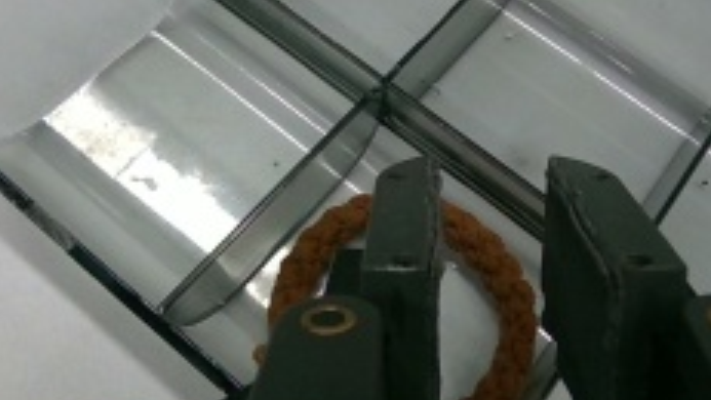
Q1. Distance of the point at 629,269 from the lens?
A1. approx. 0.069 m

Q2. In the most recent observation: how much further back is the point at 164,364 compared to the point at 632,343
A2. approx. 0.066 m

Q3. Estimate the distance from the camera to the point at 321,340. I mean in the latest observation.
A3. approx. 0.066 m

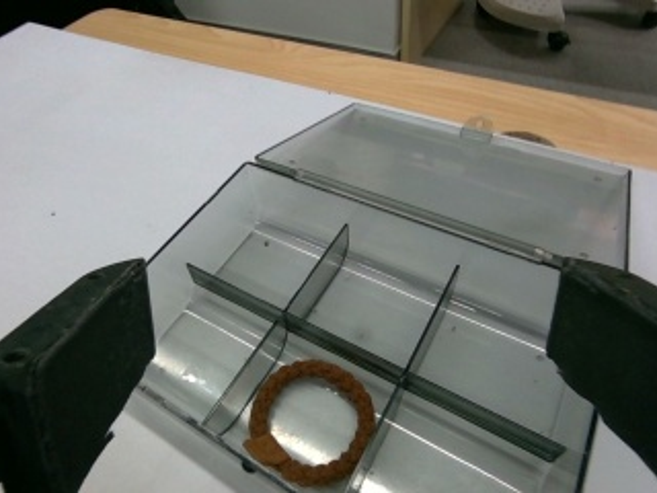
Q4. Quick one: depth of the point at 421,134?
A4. approx. 0.307 m

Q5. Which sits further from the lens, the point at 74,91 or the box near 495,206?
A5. the point at 74,91

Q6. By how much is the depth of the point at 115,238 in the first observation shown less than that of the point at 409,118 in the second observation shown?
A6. 0.173 m

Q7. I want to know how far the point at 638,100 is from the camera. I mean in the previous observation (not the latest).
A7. approx. 0.158 m

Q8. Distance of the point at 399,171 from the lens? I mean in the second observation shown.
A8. approx. 0.284 m

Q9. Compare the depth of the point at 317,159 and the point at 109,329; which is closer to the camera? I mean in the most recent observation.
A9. the point at 109,329

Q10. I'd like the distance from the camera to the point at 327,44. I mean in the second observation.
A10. approx. 1.540 m

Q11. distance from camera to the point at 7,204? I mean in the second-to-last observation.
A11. approx. 0.149 m

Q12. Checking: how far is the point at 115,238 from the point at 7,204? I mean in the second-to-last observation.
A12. approx. 0.024 m

